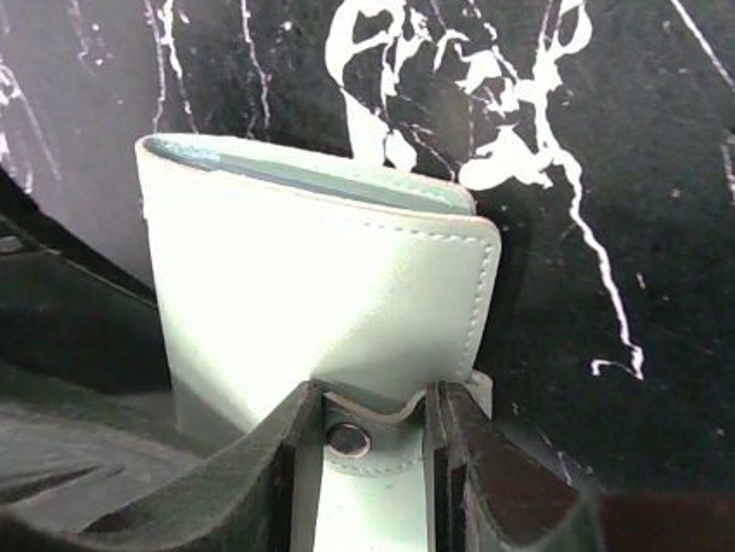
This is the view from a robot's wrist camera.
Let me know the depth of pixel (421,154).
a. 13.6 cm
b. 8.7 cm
a.
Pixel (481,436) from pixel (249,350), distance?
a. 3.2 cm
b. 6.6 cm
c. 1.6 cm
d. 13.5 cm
b.
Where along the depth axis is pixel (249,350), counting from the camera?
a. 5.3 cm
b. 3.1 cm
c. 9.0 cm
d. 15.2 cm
d.
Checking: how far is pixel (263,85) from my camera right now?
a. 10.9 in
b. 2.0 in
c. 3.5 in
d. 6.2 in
d.
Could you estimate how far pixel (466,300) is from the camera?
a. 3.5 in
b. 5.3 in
b.
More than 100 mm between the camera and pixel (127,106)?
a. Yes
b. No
a.
